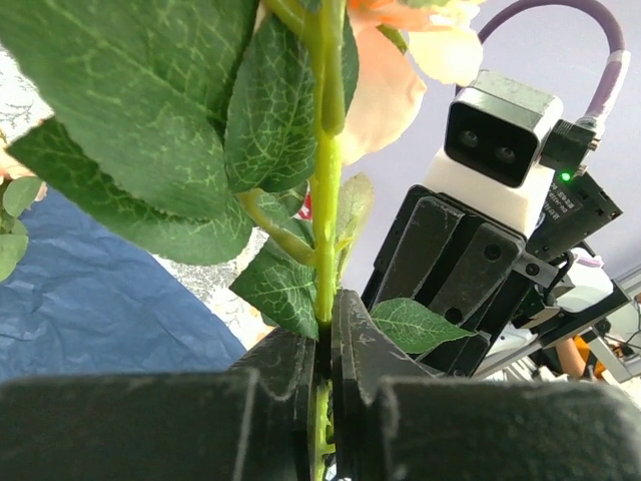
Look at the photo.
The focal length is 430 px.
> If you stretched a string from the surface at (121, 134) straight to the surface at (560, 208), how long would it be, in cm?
25.4 cm.
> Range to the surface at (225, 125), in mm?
75 mm.
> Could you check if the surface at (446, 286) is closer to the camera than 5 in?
No.
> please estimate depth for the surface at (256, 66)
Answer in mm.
72 mm.
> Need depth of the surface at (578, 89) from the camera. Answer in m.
0.639 m.
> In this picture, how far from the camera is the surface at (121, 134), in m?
0.065 m.
